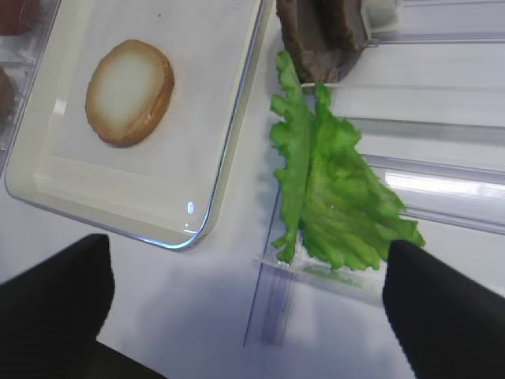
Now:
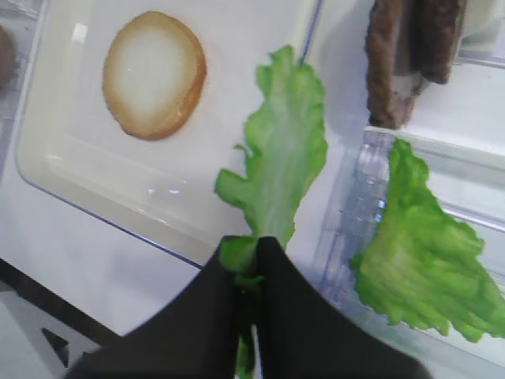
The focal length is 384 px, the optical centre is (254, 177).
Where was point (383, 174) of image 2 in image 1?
hidden
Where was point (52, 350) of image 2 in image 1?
out of view
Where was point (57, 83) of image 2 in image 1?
[48, 111]
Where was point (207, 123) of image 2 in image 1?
[174, 125]
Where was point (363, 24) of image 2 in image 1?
hidden
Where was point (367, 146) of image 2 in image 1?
hidden
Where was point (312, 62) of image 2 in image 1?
[260, 64]
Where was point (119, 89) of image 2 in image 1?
[99, 104]
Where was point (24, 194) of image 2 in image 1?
[11, 215]
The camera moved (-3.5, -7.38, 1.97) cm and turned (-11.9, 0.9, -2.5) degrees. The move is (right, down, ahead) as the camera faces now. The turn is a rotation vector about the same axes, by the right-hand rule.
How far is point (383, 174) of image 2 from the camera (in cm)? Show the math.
In image 1: hidden, so can't triangulate
Depth ≈ 24.3 cm
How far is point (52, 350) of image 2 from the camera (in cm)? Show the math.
In image 1: out of view, so can't triangulate
Depth ≈ 48.0 cm
